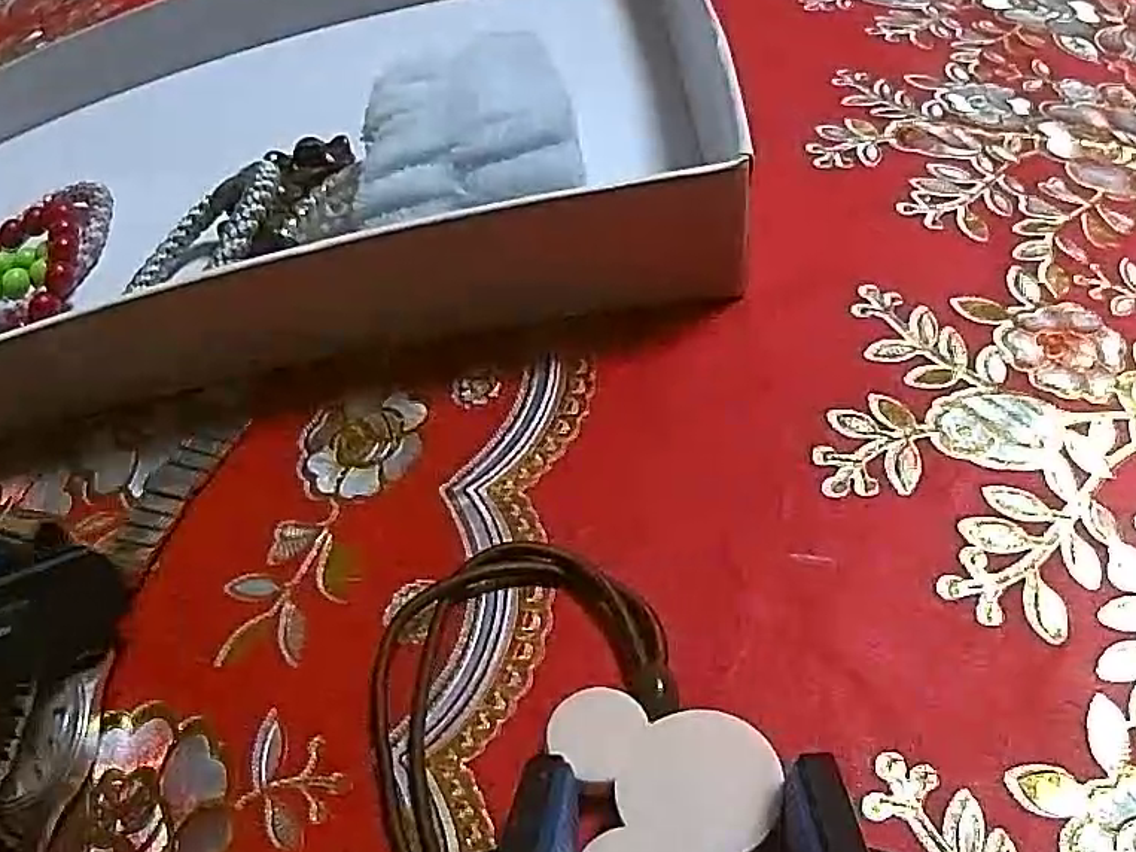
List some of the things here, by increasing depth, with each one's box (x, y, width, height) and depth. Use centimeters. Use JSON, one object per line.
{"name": "white cotton pad", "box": [543, 687, 105, 99], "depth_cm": 13.2}
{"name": "white cotton pad", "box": [465, 147, 119, 57], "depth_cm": 16.6}
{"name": "white cotton pad", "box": [359, 155, 107, 71], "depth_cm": 16.7}
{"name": "white cotton pad", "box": [450, 30, 134, 161], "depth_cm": 17.0}
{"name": "white cotton pad", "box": [362, 51, 108, 131], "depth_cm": 17.8}

